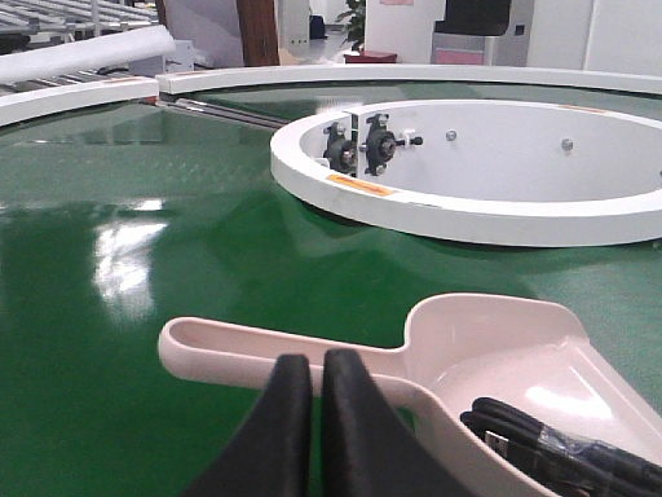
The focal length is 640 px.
depth reading for the spot at pixel <576, 157> (cm): 109.2
the spot at pixel <517, 148> depth estimate (cm): 113.8
the spot at pixel <626, 212> observed depth (cm): 61.8
the spot at pixel <445, 391> depth (cm): 40.5
